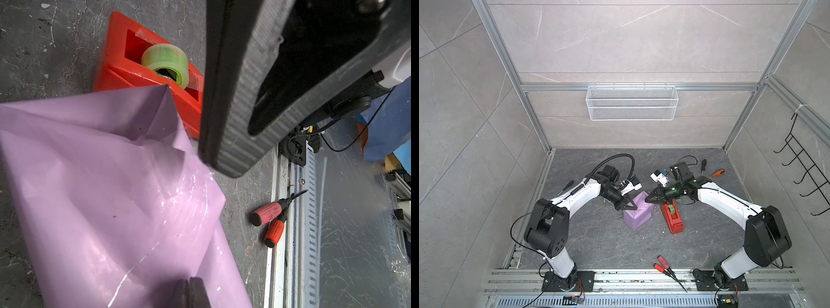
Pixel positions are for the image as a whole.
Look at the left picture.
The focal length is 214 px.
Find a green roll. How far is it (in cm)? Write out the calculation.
Location: (165, 59)
Edge pixels: (147, 48), (188, 73)
Span in pixels = sqrt((188 - 147)**2 + (73 - 48)**2) = 48 px
Physical span ~ 4.3 cm
Depth = focal length * physical span / span in pixels = 214 * 4.3 / 48 = 19.2 cm
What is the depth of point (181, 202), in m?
0.091
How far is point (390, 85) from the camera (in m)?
0.298
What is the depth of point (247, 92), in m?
0.064
